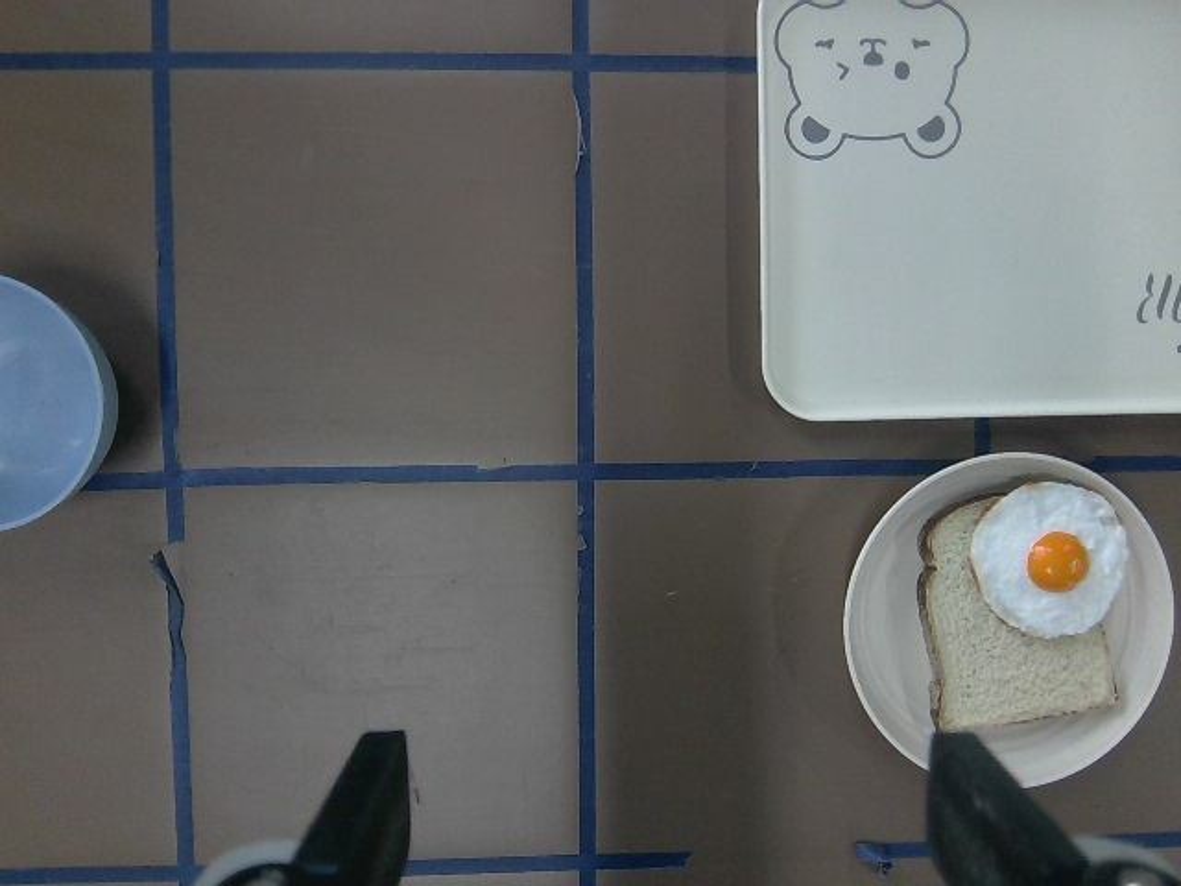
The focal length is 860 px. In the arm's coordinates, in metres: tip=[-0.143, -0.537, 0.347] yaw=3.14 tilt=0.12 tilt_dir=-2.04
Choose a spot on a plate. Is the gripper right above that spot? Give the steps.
Plate: at (1043, 752)
Where the gripper would land: (590, 539)
Offset right in the picture ≈ 0.266 m
Offset up in the picture ≈ -0.133 m
Picture right, in the arm's axes = (cos(yaw), sin(yaw)) = (cos(3.14), sin(3.14)) = (-1.000, 0.002)
Picture up, in the arm's axes = (-sin(yaw), cos(yaw)) = (-0.002, -1.000)
Move = offset right * picture right + offset up * picture up = 0.266 * (-1.000, 0.002) + (-0.133) * (-0.002, -1.000) = (-0.266, 0.134) m
Goal = tip + move = (-0.143, -0.537) + (-0.266, 0.134) = (-0.409, -0.403) m
Distance to move = sqrt((-0.266)^2 + 0.134^2) = 0.298 m
Lined up (within 0.02 m)? 0.298 >= 0.02, so no
